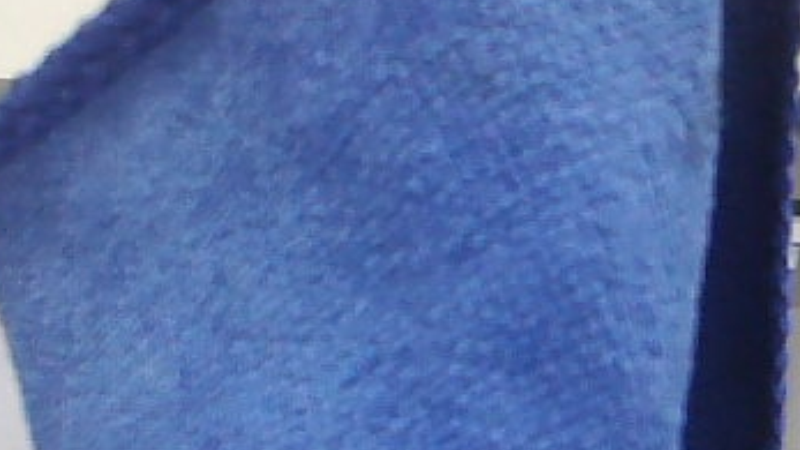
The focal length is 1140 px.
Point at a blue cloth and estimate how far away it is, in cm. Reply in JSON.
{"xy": [413, 388], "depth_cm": 7.9}
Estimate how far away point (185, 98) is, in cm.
9.0
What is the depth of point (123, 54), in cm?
9.3
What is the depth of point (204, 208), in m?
0.09
